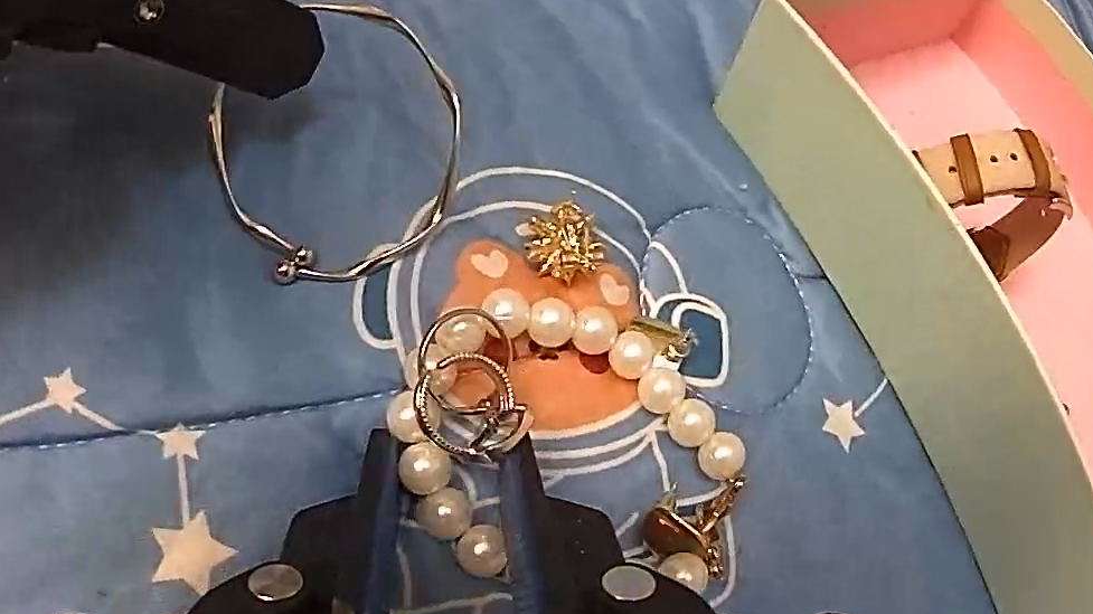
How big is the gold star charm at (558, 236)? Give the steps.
Real span ~ 1.6 cm
Edges: (548, 213), (577, 276)
Apparent span = sqrt((577 - 548)**2 + (276 - 213)**2) = 69 px
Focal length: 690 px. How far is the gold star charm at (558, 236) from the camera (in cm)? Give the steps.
Depth = focal length * real span / apparent span = 690 * 1.6 / 69 = 16.0 cm
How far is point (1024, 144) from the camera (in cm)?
12.0
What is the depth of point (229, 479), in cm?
10.8
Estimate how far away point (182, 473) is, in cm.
10.6
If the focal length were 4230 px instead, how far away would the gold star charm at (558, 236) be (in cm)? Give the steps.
Depth = focal length * real span / apparent span = 4230 * 1.6 / 69 = 98.1 cm
